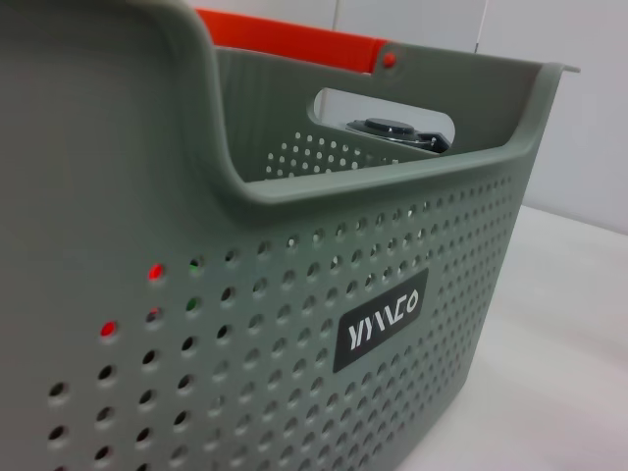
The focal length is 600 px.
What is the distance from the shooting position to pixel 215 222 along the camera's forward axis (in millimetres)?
128

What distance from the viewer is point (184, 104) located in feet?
0.36

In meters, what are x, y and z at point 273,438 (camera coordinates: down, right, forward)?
(0.057, -0.010, 0.173)

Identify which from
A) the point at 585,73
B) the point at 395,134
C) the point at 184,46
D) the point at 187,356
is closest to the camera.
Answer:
the point at 184,46

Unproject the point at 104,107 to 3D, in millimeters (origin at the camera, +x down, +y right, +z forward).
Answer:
(-22, -33, 99)

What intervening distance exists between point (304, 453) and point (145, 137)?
4.86 inches

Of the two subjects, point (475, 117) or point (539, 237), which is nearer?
point (475, 117)

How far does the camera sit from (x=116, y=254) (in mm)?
112

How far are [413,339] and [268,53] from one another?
0.911ft

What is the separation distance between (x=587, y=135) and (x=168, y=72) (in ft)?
2.73

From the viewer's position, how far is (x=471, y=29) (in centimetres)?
85.0

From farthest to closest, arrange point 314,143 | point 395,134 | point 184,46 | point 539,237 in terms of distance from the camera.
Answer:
point 539,237, point 395,134, point 314,143, point 184,46

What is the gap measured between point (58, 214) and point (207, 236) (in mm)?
34

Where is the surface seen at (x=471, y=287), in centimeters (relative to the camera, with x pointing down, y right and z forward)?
(2.2, 7.7, 28.1)

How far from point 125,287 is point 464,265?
0.18 metres

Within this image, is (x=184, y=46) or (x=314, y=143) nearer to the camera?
(x=184, y=46)

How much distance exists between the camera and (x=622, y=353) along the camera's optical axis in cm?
45.3

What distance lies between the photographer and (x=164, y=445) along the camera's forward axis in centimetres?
14.0

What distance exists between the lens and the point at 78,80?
0.09 m

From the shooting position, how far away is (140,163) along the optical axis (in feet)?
0.36

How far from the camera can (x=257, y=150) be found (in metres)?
0.45

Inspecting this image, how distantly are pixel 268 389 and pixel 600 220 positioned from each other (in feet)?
2.58

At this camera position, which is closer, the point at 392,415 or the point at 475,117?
the point at 392,415
